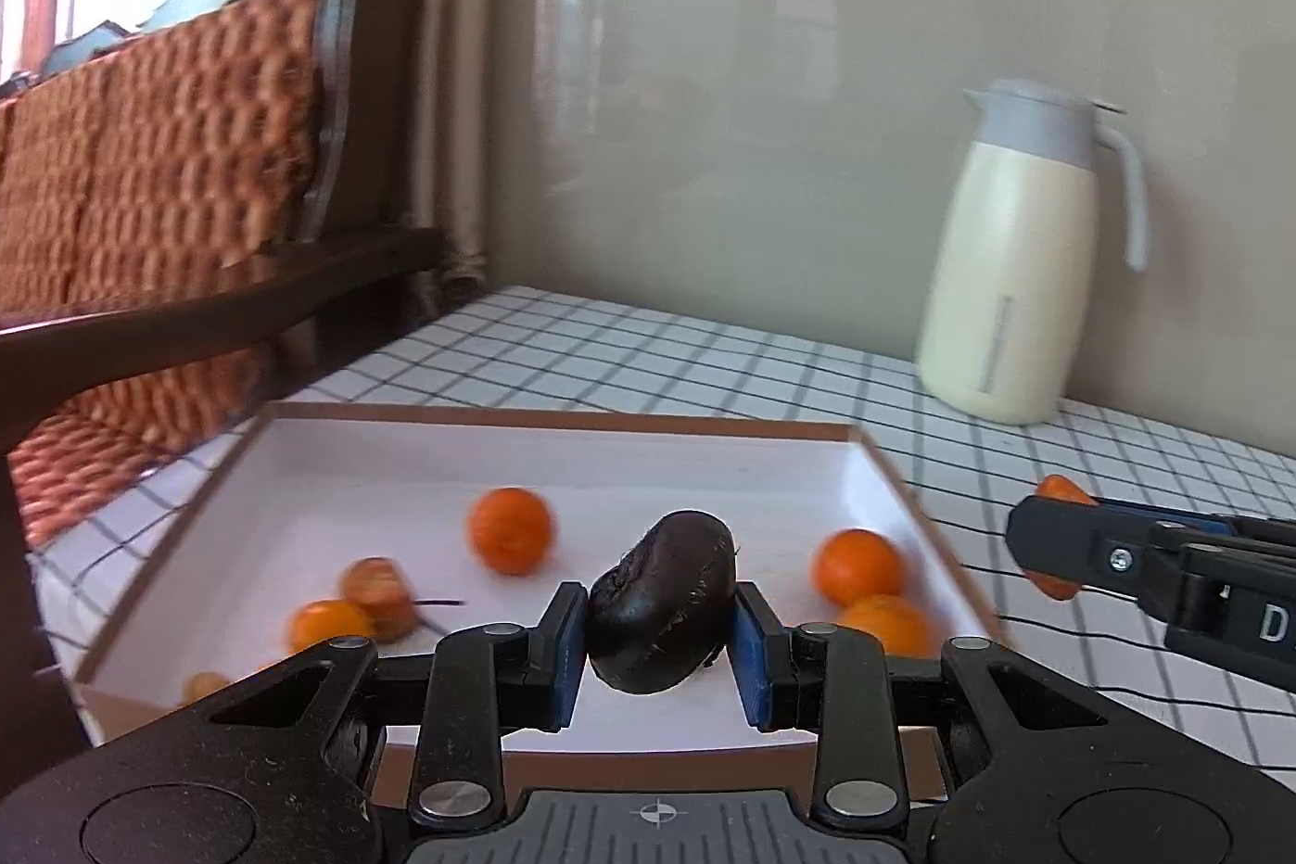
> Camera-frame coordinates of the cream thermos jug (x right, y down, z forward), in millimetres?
(268, -115, 470)
